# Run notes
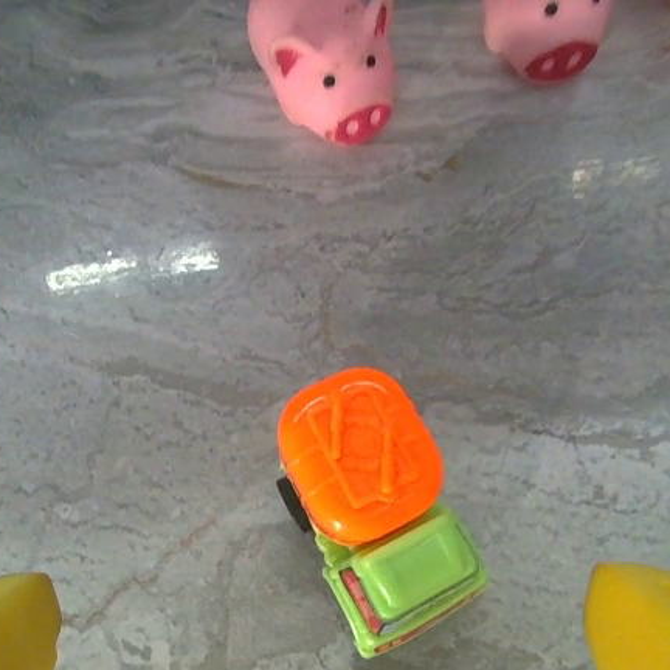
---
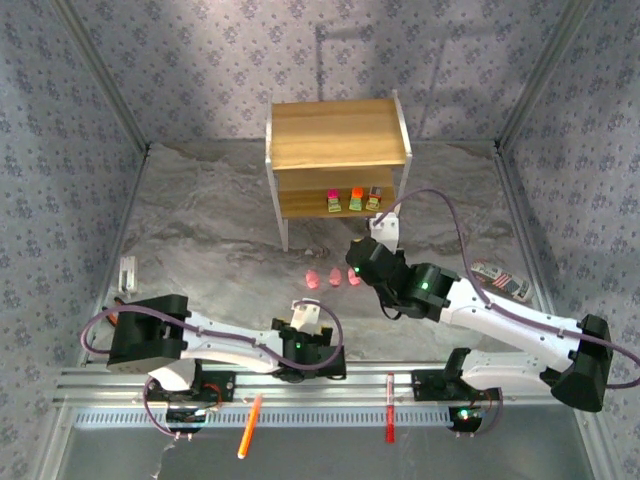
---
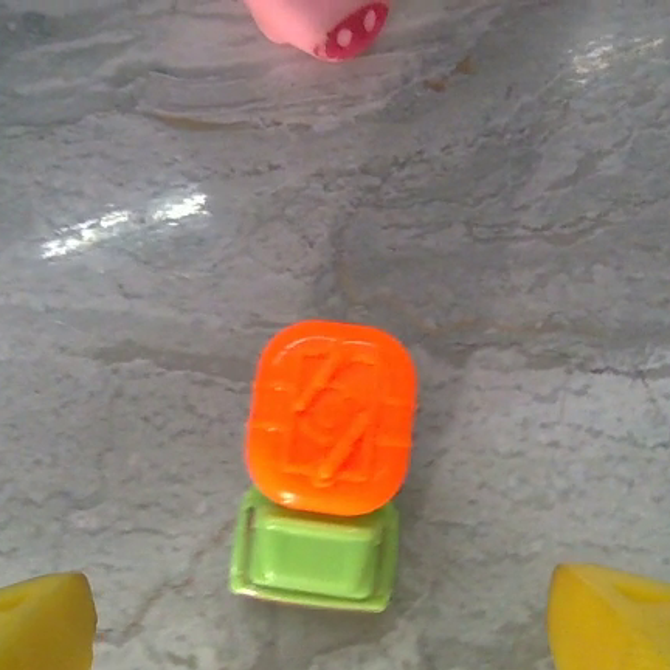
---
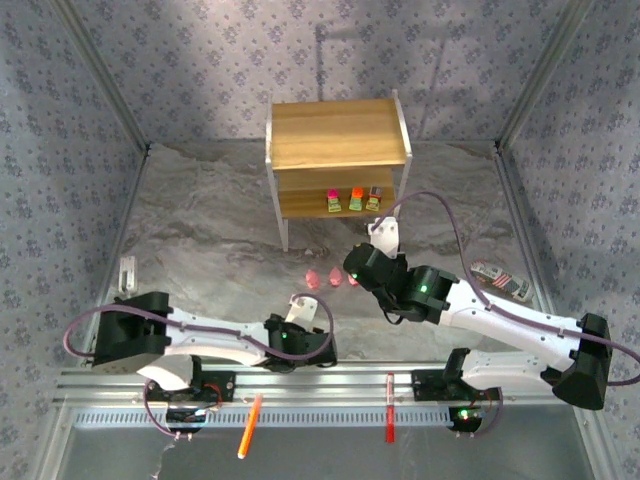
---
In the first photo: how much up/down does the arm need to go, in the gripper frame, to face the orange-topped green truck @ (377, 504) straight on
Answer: Up: 0.008 metres.
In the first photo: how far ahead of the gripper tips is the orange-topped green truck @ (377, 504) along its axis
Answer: 0.013 metres.
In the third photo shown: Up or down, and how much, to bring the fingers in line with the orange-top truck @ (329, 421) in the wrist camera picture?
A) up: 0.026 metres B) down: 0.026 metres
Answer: A)
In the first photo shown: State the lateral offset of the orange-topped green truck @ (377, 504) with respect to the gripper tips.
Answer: Right: 0.010 metres.
